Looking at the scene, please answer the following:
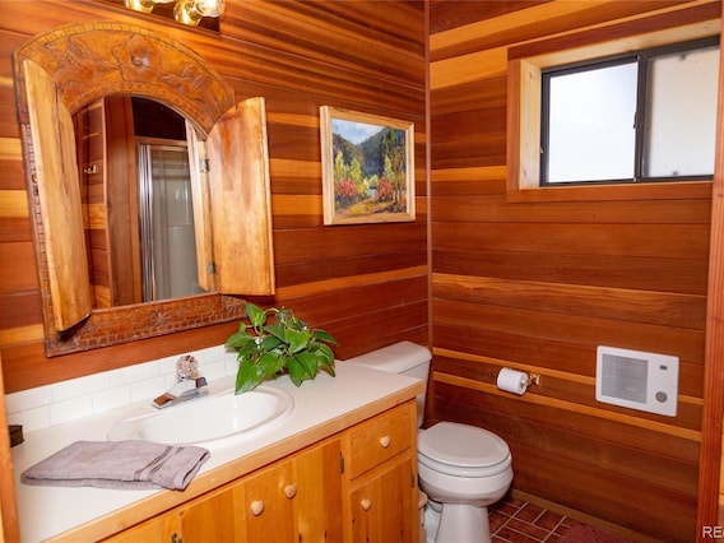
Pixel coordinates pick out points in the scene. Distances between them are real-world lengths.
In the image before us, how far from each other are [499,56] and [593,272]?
109 centimetres

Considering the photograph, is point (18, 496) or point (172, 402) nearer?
point (18, 496)

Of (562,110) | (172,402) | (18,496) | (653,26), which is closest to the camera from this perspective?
(18,496)

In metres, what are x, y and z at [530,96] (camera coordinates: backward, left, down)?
(-2.43, -0.79, -0.82)

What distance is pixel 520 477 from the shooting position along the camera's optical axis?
8.53 feet

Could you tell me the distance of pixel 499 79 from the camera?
2441 mm

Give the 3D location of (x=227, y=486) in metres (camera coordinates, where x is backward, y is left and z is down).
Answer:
(-1.28, 0.32, 0.52)

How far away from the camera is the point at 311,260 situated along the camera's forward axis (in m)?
2.20

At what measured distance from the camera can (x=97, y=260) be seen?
62.1 inches

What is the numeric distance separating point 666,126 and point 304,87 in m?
1.50

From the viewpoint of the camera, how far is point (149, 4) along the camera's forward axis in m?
1.61

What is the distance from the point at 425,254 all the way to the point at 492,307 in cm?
46

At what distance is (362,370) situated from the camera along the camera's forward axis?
1.99 meters

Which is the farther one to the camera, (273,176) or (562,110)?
(562,110)

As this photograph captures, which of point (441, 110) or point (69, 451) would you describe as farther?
point (441, 110)

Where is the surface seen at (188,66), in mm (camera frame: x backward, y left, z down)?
(-1703, 558, -657)

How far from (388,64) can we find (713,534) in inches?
86.4

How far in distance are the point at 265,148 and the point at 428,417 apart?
68.7 inches

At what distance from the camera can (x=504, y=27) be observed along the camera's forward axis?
241cm

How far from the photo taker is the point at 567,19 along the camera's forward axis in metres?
2.23

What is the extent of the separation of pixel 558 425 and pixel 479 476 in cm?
61

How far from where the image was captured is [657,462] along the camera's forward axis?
2156mm

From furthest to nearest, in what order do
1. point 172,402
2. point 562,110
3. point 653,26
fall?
point 562,110 > point 653,26 > point 172,402
